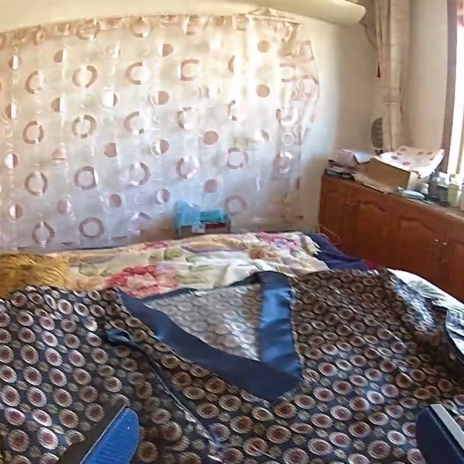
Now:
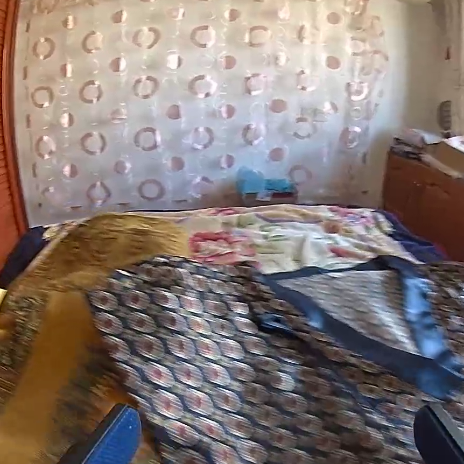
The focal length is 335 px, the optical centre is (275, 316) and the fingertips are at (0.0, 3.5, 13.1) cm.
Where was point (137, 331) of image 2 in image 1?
out of view
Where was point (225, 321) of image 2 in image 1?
[74, 336]
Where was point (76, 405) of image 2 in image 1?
out of view
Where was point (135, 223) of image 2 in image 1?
[25, 260]
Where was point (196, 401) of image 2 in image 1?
[35, 396]
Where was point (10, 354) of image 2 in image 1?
out of view
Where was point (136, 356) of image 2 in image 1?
out of view
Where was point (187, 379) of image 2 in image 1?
[30, 379]
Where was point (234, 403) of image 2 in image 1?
[67, 401]
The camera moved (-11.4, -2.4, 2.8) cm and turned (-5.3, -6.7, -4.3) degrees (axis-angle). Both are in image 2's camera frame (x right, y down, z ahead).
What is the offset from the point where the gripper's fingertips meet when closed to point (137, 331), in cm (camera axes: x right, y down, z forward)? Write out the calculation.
Match in image 1: out of view, so can't triangulate
Estimated depth ≈ 19.8 cm
Right of the camera ≈ -8.7 cm
Down from the camera ≈ 0.9 cm
Offset = (right, down, depth) - fingertips = (-8.7, 0.9, 19.8) - (0.0, 3.5, 13.1) = (-8.7, -2.6, 6.7) cm
Between the fingers? no
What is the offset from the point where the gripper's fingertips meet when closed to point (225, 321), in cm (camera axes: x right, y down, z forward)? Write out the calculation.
Match in image 1: (74, 336)
Lens distortion: too large to triangulate
Estimated depth ≈ 26.2 cm
Right of the camera = (x - centre x) * depth / focal length = (225 - 275) * 26.2 / 335 = -3.9 cm
Down from the camera = (y - centre y) * depth / focal length = (321 - 316) * 26.2 / 335 = 0.4 cm
Offset = (right, down, depth) - fingertips = (-3.9, 0.4, 26.2) - (0.0, 3.5, 13.1) = (-3.9, -3.1, 13.1) cm
Between the fingers? no
